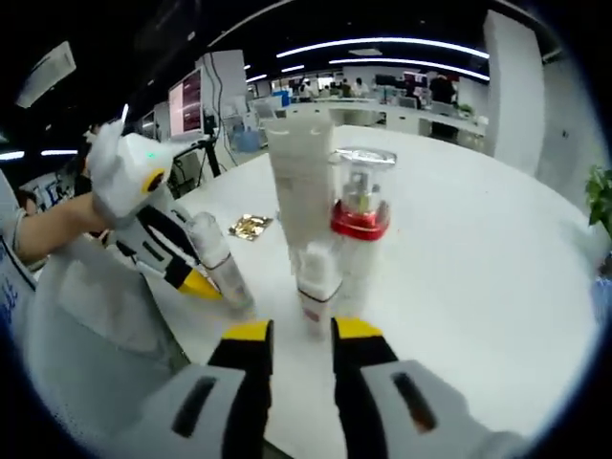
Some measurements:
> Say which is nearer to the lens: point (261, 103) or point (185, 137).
Point (185, 137), it seems.
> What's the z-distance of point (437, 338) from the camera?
It's roughly 154 mm from the lens.
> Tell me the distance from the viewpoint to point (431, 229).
Estimated at 288 mm.
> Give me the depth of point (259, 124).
I'd say 3151 mm.
